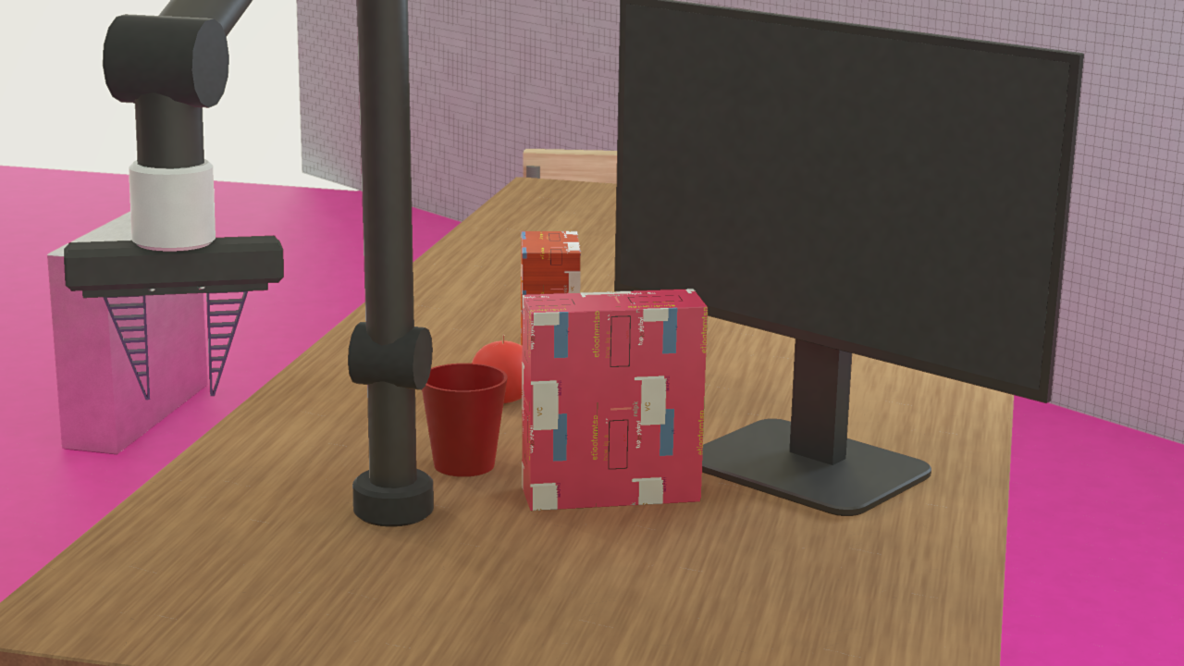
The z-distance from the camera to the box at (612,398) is 1.8 metres.
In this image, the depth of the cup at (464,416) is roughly 1.9 metres.
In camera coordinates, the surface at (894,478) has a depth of 1.9 metres.
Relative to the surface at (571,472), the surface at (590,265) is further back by 0.9 metres.
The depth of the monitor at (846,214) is 1.9 metres.
